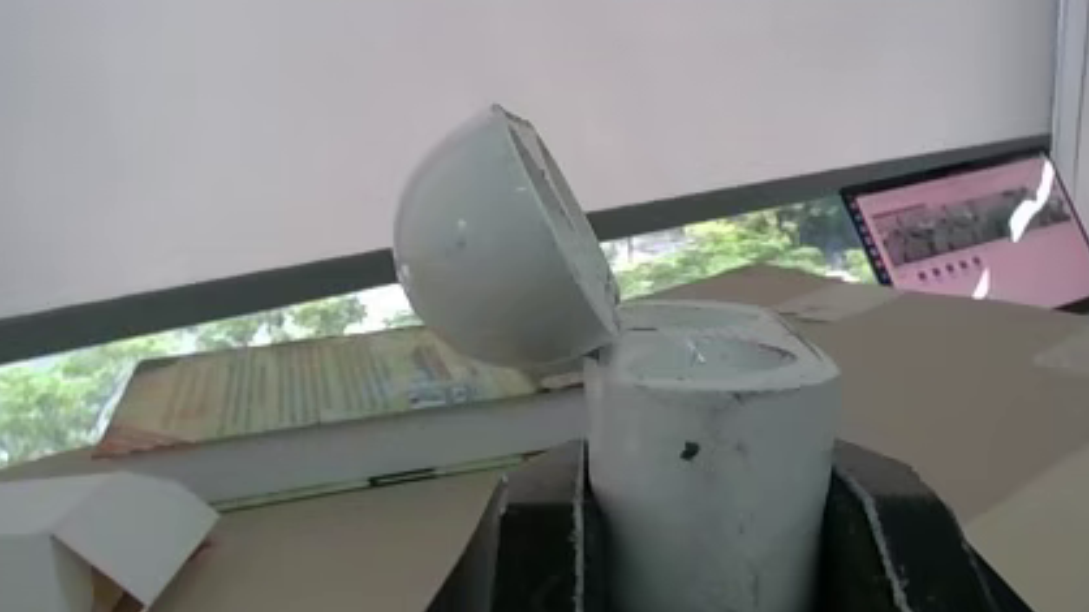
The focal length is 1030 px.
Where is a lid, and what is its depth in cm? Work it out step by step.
Location: (504, 272)
Edges: (437, 148), (555, 365)
Apparent span = sqrt((555 - 437)^2 + (365 - 148)^2) = 247 px
True span ≈ 1.9 cm
Depth = focal length * true span / apparent span = 1030 * 1.9 / 247 = 7.9 cm
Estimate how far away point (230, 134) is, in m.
0.720
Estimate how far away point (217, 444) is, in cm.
44.0
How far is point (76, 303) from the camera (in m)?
0.673
